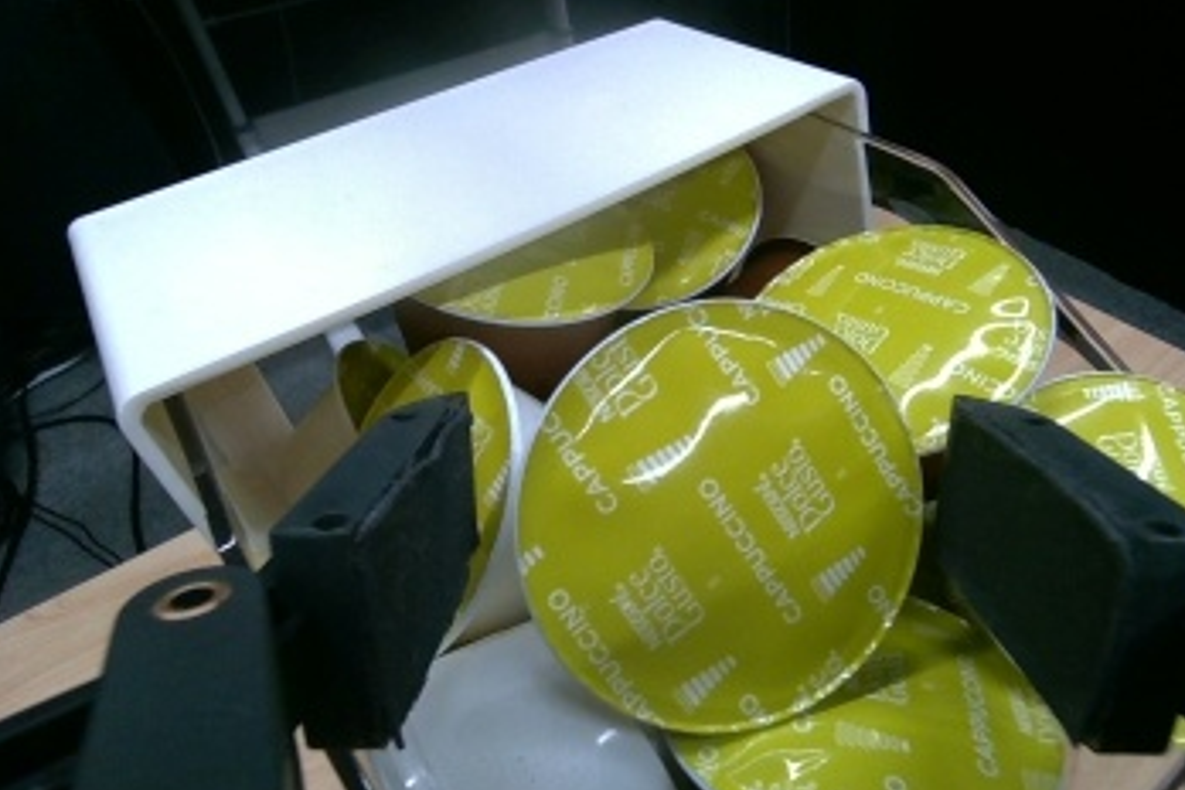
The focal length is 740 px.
- The yellow-green foil lid at (720,505) — how wide is it in reality in inches?
- about 1.8 inches
- The yellow-green foil lid at (720,505) — depth in inches?
- about 3.5 inches
